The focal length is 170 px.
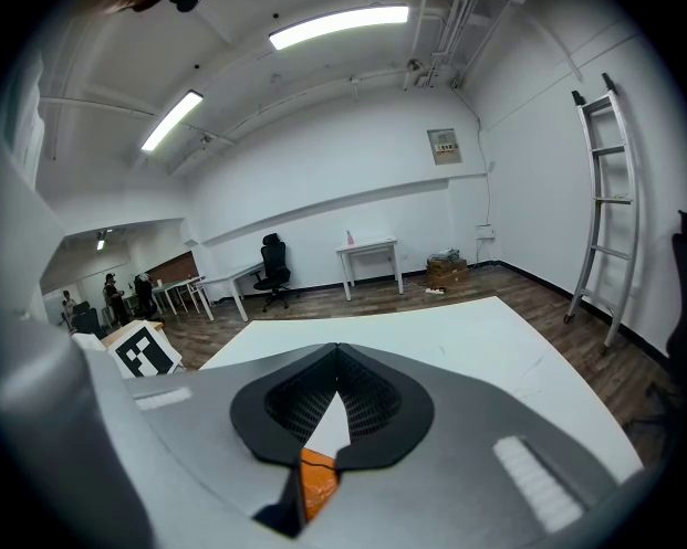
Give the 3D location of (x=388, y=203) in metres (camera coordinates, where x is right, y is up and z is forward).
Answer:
(0.627, 0.972, 2.130)

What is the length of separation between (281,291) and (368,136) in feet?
9.200

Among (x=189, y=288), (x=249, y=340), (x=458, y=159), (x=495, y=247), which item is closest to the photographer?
(x=249, y=340)

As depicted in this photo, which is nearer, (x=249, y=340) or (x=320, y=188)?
(x=249, y=340)

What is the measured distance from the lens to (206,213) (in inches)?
99.43

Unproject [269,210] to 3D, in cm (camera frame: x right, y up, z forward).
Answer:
(-115.1, 98.8, 234.2)

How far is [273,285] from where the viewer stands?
7.648 ft

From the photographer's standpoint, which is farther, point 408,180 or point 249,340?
point 408,180

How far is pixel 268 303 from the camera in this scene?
8.281ft

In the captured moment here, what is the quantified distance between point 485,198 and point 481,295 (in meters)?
1.418

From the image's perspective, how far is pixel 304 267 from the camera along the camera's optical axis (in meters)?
2.665

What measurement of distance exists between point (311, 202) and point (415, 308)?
1924 millimetres

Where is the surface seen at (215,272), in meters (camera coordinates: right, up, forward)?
(-2.721, 0.020, 3.019)

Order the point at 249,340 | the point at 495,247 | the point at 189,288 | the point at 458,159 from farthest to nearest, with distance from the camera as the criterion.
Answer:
the point at 189,288 → the point at 495,247 → the point at 458,159 → the point at 249,340

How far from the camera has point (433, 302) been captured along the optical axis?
5.492 ft

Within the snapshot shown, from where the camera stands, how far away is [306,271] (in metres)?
2.676

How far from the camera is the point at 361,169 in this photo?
196.6 centimetres

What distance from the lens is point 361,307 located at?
1957 mm

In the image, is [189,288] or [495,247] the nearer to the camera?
[495,247]

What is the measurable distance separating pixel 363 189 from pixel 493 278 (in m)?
2.072

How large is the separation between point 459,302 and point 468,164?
186.3 centimetres

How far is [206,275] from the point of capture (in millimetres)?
3027

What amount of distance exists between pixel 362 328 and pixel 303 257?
7.540 ft
